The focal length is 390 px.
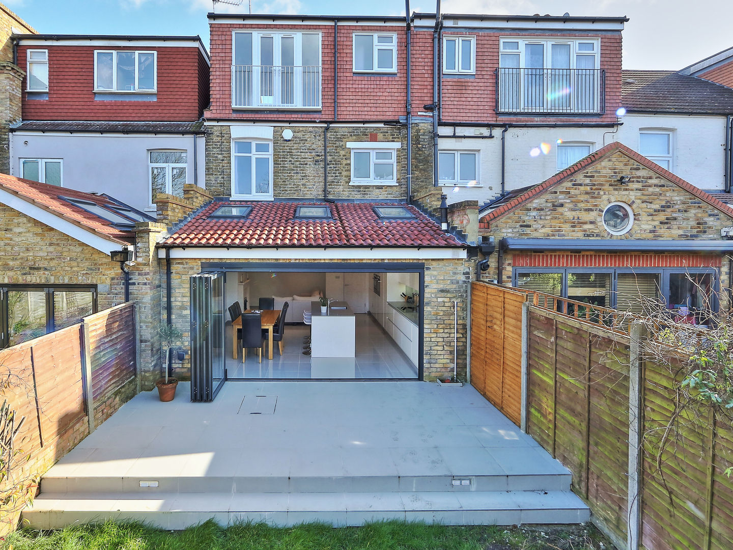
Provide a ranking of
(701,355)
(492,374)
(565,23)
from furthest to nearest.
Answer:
(565,23) → (492,374) → (701,355)

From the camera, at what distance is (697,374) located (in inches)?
112

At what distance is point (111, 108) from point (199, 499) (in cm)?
1108

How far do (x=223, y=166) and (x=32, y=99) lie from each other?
19.1ft

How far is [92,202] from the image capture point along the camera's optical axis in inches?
341

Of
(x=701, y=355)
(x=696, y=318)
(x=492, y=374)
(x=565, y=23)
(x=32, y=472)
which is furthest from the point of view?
(x=565, y=23)

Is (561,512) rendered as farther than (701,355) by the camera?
Yes

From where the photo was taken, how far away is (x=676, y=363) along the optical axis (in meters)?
3.14

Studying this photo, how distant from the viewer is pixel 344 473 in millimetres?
4573

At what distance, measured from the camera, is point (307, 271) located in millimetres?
7730

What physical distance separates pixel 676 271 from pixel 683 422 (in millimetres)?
6388

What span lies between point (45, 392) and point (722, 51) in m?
20.5

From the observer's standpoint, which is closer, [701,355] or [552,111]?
[701,355]

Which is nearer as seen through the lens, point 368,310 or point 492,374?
point 492,374

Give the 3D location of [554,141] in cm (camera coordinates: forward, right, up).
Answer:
(1108, 525, 374)

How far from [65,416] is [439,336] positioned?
6.10m

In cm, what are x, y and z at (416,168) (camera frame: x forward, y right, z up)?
(1083, 136, 295)

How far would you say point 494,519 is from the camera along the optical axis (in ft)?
14.0

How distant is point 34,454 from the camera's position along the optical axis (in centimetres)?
423

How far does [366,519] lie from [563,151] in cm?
1085

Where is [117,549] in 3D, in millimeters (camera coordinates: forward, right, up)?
(3615, -2357, -2588)

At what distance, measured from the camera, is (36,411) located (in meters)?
4.31

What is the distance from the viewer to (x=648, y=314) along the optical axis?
3489mm
